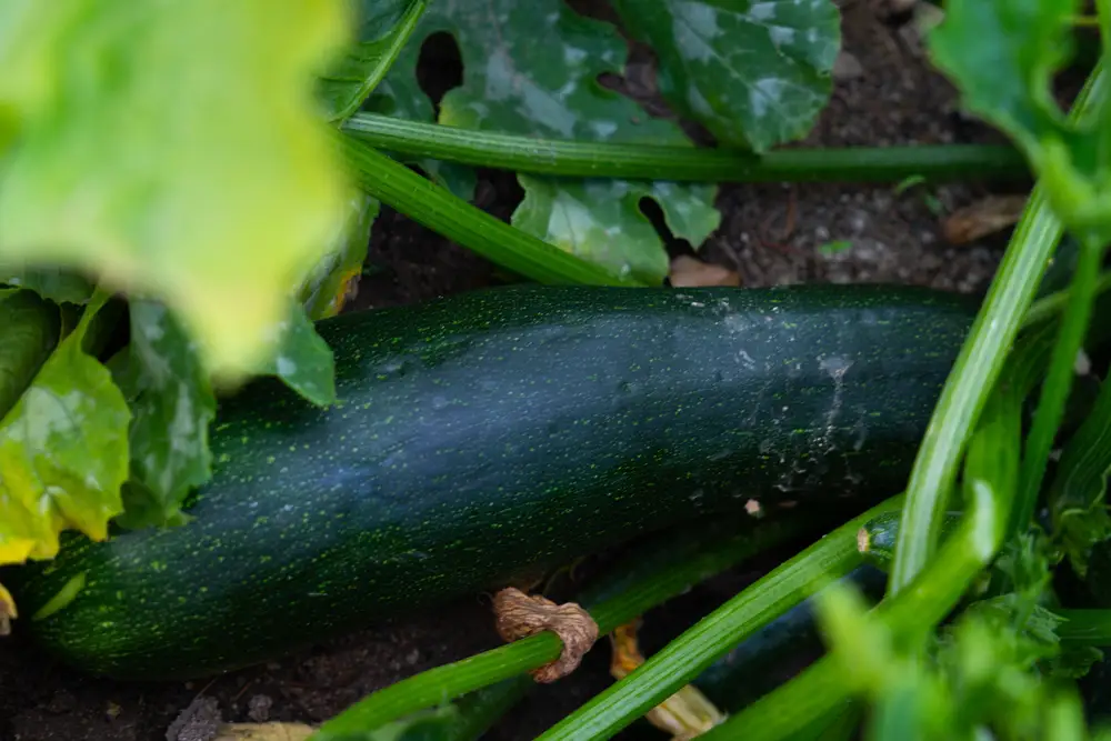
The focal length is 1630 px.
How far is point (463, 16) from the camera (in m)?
0.590
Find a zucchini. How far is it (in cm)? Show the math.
Location: (504, 459)
Edge pixels: (18, 599), (971, 312)
Span in pixels = √((971 − 18)² + (599 − 312)²) = 995 px
Physical span ≈ 30.3 cm
Depth = focal length × physical span ÷ span in pixels = 1630 × 30.3 ÷ 995 = 49.6 cm
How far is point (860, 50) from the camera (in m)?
0.669
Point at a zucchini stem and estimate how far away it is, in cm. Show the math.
Location: (687, 158)
Edge pixels: (348, 130), (1026, 169)
Span in pixels = √((1026 − 348)² + (169 − 130)²) = 679 px
Physical span ≈ 24.5 cm
Depth = focal length × physical span ÷ span in pixels = 1630 × 24.5 ÷ 679 = 58.8 cm
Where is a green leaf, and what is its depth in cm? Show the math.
Location: (163, 418)
Edge pixels: (161, 304), (166, 522)
Span in pixels = √((166 − 161)² + (522 − 304)²) = 218 px
Physical span ≈ 6.0 cm
Depth = focal length × physical span ÷ span in pixels = 1630 × 6.0 ÷ 218 = 44.9 cm
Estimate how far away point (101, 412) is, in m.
0.446
